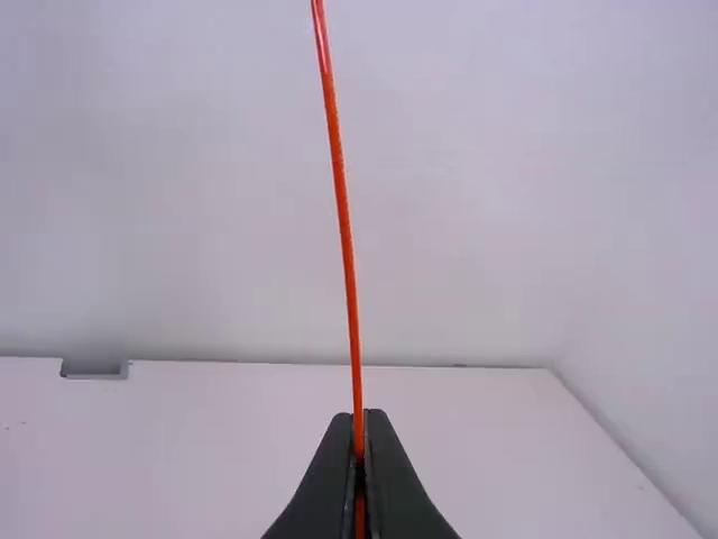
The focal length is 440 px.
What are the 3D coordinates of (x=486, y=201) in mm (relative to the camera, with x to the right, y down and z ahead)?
(176, -102, 616)

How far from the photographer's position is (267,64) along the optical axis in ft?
1.384

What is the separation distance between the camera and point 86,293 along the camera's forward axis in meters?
0.479

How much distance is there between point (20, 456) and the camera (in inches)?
15.24

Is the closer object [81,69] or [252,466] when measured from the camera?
[81,69]

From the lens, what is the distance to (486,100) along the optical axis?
53.0 centimetres

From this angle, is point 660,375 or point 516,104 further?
point 660,375

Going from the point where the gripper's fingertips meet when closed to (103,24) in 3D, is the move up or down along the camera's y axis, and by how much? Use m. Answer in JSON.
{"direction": "up", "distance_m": 0.242}

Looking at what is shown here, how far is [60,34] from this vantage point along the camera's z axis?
1.159 feet

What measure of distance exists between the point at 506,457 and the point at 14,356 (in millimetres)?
636

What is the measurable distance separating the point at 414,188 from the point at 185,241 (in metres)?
0.283

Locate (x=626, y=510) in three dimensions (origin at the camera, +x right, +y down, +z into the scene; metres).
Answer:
(0.384, 0.340, 0.628)

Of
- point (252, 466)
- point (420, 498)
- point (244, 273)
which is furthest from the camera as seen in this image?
point (244, 273)

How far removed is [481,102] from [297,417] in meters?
0.445

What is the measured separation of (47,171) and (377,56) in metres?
0.338

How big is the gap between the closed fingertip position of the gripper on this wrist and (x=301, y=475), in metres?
0.430

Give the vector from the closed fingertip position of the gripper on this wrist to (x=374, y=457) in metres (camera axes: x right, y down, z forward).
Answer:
(0.002, -0.005, -0.024)

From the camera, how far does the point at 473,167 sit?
577mm

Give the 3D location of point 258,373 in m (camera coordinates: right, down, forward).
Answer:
(-0.135, 0.131, 0.584)

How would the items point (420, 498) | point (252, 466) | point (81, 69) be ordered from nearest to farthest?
point (420, 498) < point (81, 69) < point (252, 466)

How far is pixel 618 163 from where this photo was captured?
66.9cm

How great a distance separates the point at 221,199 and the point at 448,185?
0.287 m

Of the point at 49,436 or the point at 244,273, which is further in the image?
the point at 244,273

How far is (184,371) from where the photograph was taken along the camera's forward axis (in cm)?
53.9

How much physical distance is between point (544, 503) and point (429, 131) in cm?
50.5

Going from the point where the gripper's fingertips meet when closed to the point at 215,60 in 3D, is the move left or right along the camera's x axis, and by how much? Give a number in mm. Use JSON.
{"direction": "left", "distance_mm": 134}

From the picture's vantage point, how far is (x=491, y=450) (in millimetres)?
626
